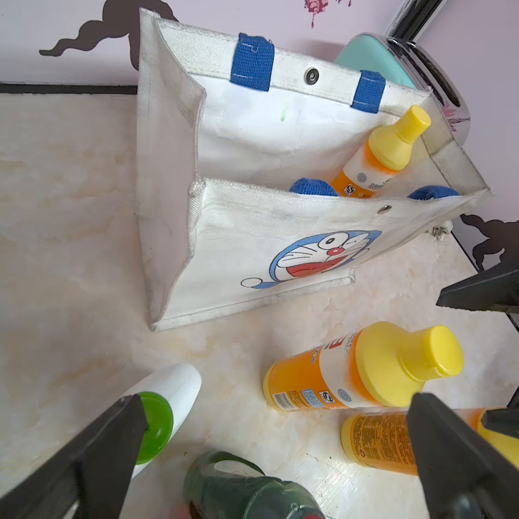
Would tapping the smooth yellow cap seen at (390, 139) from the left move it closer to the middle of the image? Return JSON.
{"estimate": "no"}
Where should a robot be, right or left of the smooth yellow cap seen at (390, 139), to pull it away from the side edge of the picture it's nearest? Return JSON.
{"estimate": "left"}
